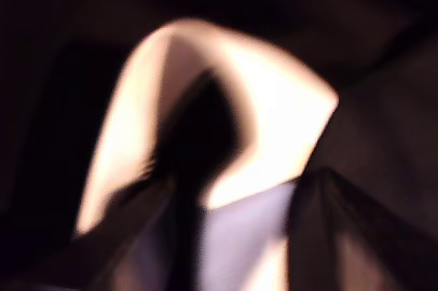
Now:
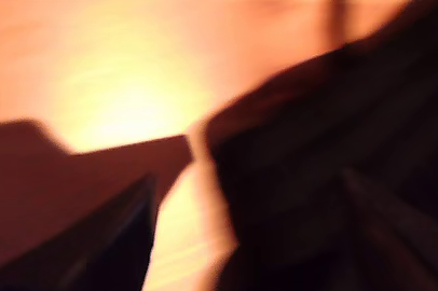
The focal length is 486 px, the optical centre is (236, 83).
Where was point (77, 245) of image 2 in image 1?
on the gripper
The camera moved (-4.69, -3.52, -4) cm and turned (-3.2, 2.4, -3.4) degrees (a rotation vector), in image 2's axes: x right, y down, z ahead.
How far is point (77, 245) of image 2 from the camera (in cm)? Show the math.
Match in image 1: it moves with the camera, so can't triangulate
Depth by eye ≈ 7.6 cm
